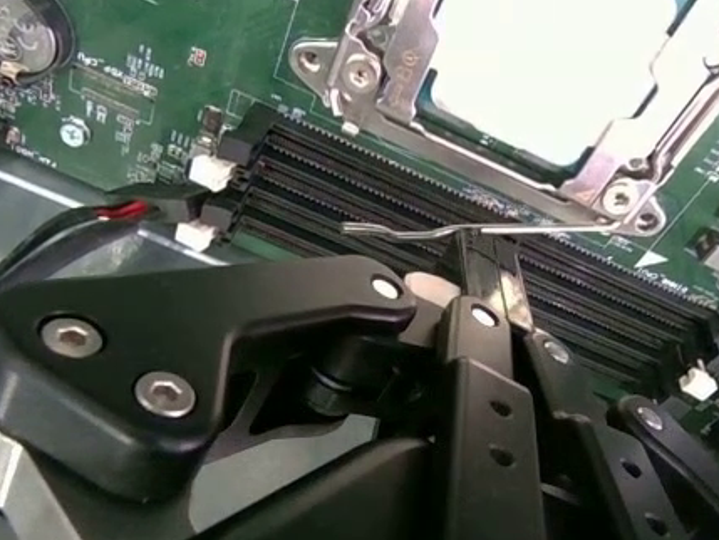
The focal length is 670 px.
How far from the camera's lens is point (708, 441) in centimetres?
21.1

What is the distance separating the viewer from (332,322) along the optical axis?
0.337 feet

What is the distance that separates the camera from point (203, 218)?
0.560 ft

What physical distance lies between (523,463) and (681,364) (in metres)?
0.120

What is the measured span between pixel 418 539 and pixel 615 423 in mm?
54

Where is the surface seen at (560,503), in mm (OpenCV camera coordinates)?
(28, 32, 88)

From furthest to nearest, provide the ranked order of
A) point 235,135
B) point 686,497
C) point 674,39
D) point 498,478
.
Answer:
point 235,135 → point 674,39 → point 686,497 → point 498,478

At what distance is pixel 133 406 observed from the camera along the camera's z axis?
71 mm

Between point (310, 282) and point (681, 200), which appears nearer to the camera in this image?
point (310, 282)

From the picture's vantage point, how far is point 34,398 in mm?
71

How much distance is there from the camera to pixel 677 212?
0.542ft

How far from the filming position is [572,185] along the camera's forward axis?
0.160 meters

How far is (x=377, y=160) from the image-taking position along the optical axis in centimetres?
17.2

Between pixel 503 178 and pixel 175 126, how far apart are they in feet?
0.283

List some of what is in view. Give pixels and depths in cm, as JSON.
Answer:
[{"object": "thin silvery locking lever", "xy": [404, 233], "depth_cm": 18.0}, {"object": "coin battery", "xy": [10, 25], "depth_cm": 16.5}, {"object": "silvery cpu cover", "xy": [387, 42], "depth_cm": 14.9}]

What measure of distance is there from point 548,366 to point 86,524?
8.0 centimetres

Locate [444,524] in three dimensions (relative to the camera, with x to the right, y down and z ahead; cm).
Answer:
(0.9, 2.7, 6.9)

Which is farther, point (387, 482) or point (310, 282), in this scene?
point (310, 282)
